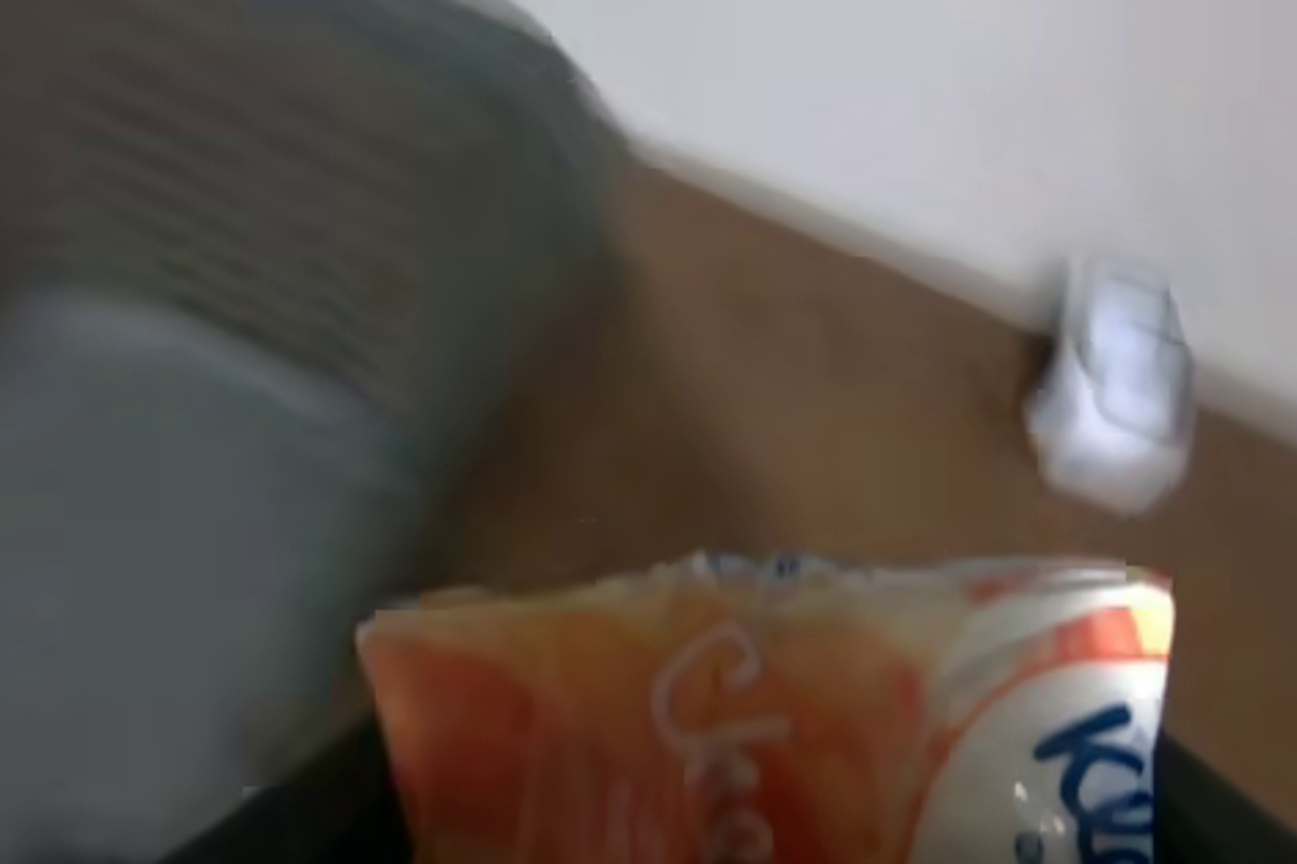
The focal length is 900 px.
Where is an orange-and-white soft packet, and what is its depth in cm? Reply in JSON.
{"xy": [713, 727], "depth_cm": 6.5}
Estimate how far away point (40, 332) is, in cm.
43.9
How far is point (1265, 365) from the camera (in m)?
0.75
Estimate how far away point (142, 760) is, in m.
0.36
